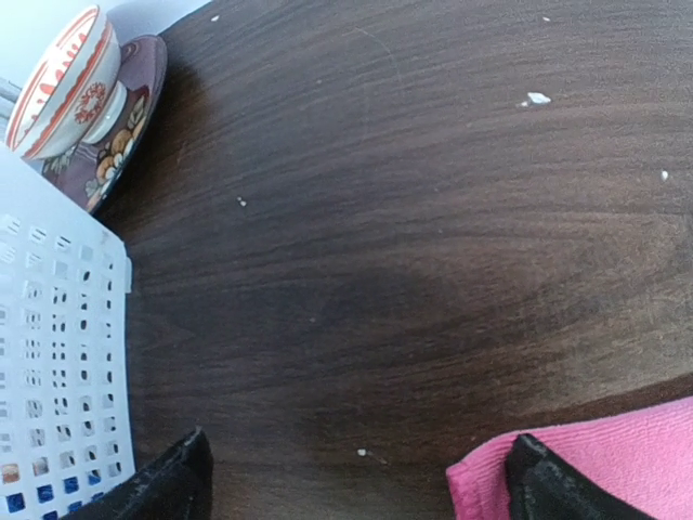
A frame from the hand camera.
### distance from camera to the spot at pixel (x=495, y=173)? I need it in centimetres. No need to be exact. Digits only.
12

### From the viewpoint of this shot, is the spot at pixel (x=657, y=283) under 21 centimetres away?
Yes.

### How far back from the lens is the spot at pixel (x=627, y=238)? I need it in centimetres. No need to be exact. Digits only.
10

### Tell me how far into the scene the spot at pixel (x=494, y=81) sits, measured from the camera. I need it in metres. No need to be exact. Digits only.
0.12

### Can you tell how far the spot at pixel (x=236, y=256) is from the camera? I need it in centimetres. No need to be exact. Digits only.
15

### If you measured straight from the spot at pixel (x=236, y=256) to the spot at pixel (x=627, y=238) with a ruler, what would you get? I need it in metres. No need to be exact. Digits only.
0.15

